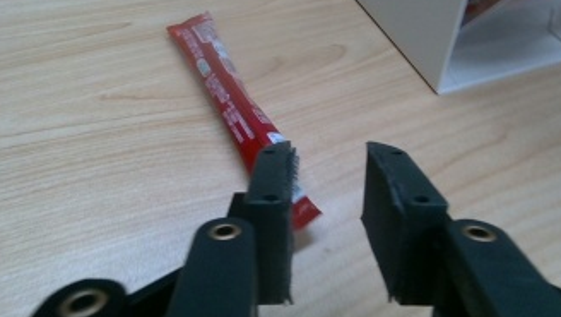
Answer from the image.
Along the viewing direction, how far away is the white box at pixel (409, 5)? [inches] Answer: I'd say 8.2 inches.
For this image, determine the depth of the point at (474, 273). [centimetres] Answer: Somewhere near 5.8 centimetres.
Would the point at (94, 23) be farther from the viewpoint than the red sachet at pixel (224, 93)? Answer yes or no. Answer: Yes
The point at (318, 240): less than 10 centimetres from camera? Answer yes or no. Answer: No
